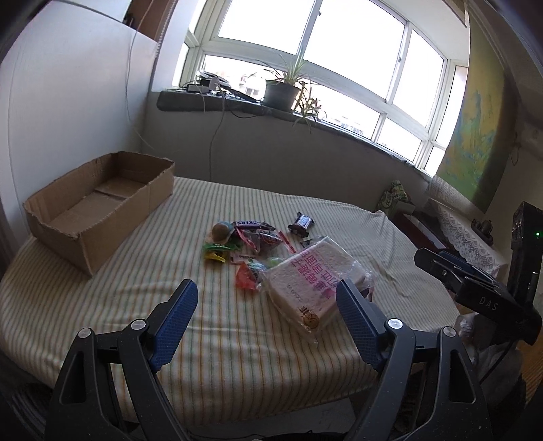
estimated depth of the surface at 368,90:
52.5 inches
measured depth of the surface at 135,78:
16.8 inches
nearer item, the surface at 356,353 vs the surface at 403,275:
the surface at 356,353
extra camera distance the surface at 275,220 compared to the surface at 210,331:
8.6 inches
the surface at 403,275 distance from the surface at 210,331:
14.5 inches
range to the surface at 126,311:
6.5 inches
